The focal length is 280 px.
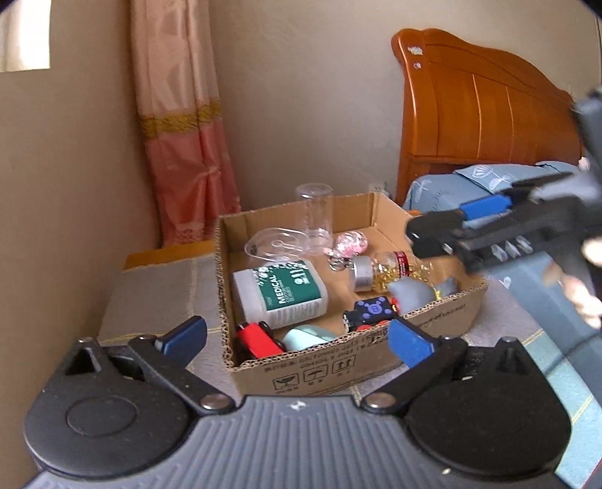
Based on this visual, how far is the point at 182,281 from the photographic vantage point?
369 millimetres

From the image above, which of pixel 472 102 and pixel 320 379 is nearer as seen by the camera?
pixel 320 379

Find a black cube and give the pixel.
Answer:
[371, 314]

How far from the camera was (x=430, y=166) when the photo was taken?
0.98m

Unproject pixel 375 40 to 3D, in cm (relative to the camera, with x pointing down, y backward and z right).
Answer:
(-82.8, -83.8, 30.5)

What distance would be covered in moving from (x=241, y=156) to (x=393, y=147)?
0.65 m

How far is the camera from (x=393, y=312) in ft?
0.85

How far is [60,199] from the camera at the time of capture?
0.970 feet

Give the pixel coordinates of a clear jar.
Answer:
(314, 214)

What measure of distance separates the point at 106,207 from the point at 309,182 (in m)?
0.83

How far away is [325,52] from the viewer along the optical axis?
0.85 metres

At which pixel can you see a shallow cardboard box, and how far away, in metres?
[339,367], 0.213 metres

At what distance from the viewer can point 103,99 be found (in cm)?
41.0

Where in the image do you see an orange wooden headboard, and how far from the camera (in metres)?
(482, 113), 0.909 metres

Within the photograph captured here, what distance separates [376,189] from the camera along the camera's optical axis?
47.91 inches

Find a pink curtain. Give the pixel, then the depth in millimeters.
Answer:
(188,151), 652 millimeters

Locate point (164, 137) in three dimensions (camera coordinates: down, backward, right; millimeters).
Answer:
(-287, -606, -331)

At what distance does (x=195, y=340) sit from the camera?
0.382 ft

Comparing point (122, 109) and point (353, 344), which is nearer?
point (353, 344)

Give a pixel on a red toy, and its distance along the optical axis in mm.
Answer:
(258, 340), 215 mm

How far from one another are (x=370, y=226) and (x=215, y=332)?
0.30m

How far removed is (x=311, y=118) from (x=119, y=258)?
838 millimetres

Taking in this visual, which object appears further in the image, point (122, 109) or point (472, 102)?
point (472, 102)
